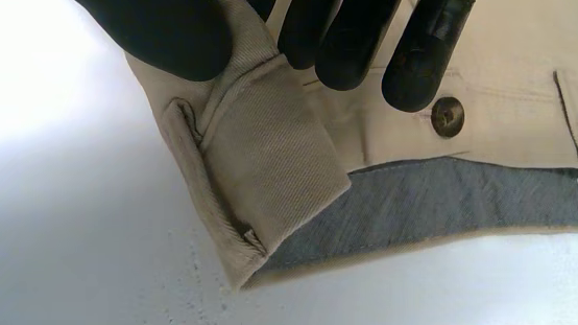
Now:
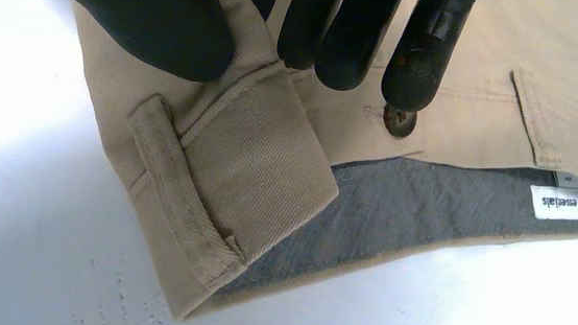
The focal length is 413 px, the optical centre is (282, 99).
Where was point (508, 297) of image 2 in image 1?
[553, 285]
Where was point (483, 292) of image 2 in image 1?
[528, 278]
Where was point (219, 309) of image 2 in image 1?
[278, 282]
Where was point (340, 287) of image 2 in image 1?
[390, 268]
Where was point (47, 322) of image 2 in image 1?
[134, 285]
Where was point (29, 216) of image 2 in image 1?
[116, 194]
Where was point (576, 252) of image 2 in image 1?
out of view
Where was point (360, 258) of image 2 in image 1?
[409, 241]
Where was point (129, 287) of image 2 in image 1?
[202, 259]
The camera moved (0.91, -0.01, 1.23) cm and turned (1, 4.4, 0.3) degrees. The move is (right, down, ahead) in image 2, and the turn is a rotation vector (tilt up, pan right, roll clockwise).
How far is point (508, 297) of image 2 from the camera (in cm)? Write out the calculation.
Same point in image 1: (553, 285)
Lens distortion: small
With the camera's turn undone = (553, 285) rotated by (-1, -4.4, -0.3) degrees = (513, 284)
Parallax in y = 284 − 297 = -13 px
Pixels from centre = 284 − 99 = 185 px
Depth = (focal length × move down − pixels from centre × move ahead) / parallax = (413 × (-0.01) − 185 × 1.23) / (-13) = (-4.13 − 227.55) / (-13) = -231.68 / (-13) = 17.8 cm
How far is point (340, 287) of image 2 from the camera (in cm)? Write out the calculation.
Same point in image 1: (390, 268)
Lens distortion: small
With the camera's turn undone = (390, 268) rotated by (-1, -4.4, -0.3) degrees = (358, 273)
Parallax in x = 358 − 340 = 18 px
Pixels from centre = 358 − 282 = 76 px
Depth = (focal length × move right − pixels from centre × move ahead) / parallax = (413 × 0.91 − 76 × 1.23) / 18 = (375.83 − 93.48) / 18 = 282.35 / 18 = 15.7 cm
